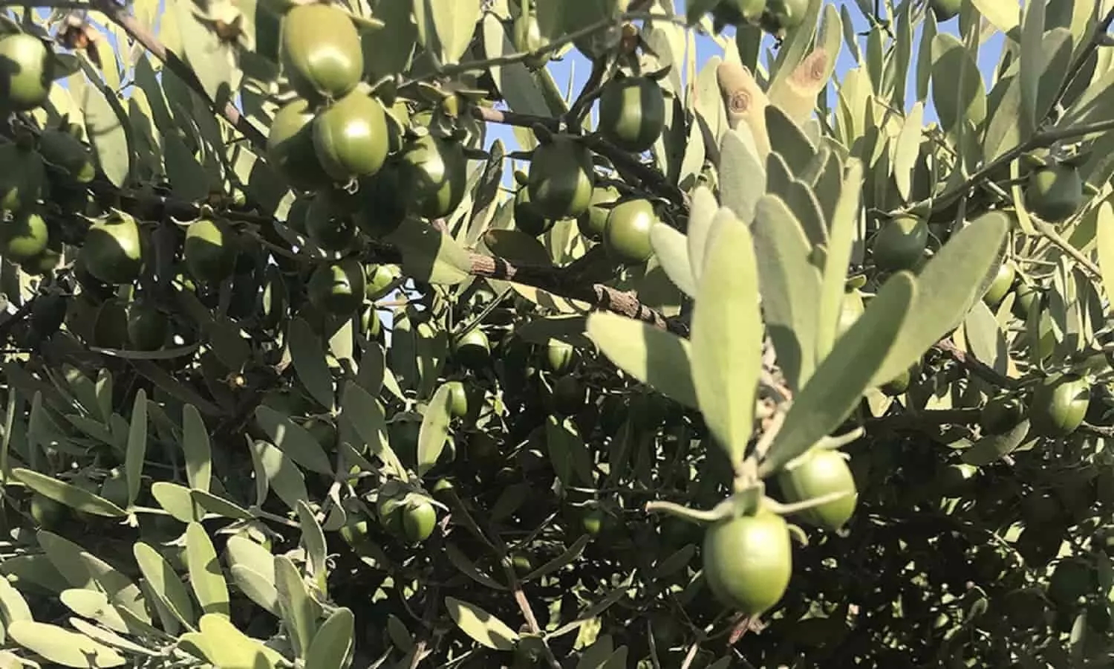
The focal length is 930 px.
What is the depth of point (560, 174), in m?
0.23
